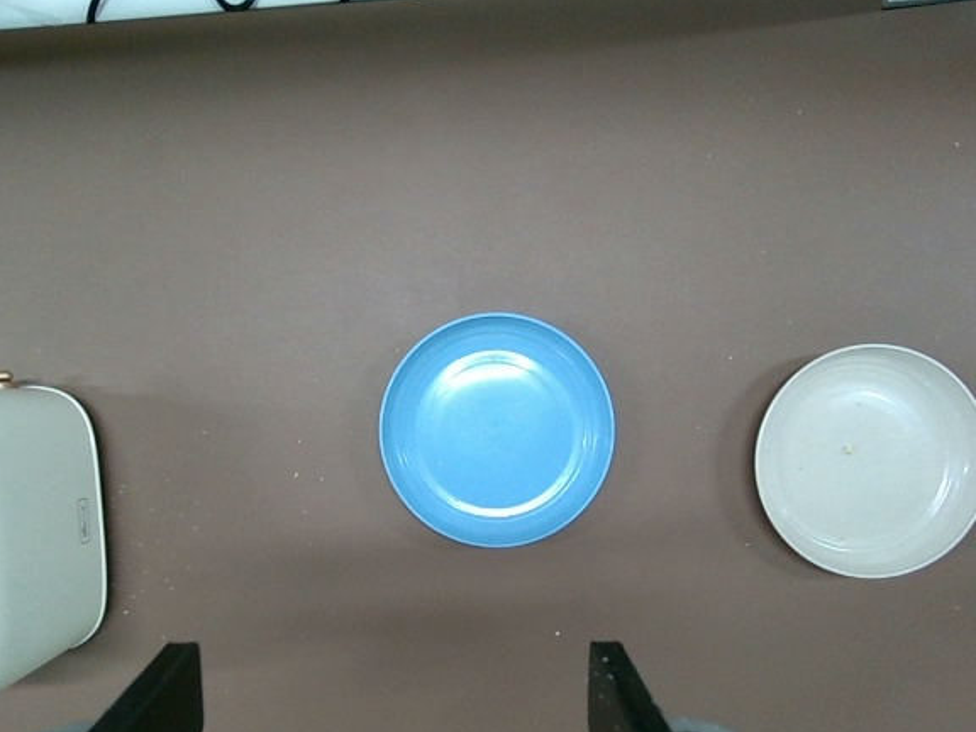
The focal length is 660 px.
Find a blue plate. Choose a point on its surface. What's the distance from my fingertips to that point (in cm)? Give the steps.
Where the fingertips would meet: at (397, 655), depth ≈ 16.4 cm
Blue plate: at (495, 409), depth ≈ 56.9 cm
Forward = object depth − fingertip depth = 56.9 − 16.4 = 40.5 cm
Right of the fingertips ≈ 5.9 cm
Down from the fingertips ≈ -6.0 cm
Straight-line distance = √(forward² + right² + down²) = √(40.5² + 5.9² + (-6.0)²) = 41.4 cm
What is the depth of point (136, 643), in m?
0.587
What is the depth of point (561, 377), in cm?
56.5
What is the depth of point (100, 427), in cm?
58.5
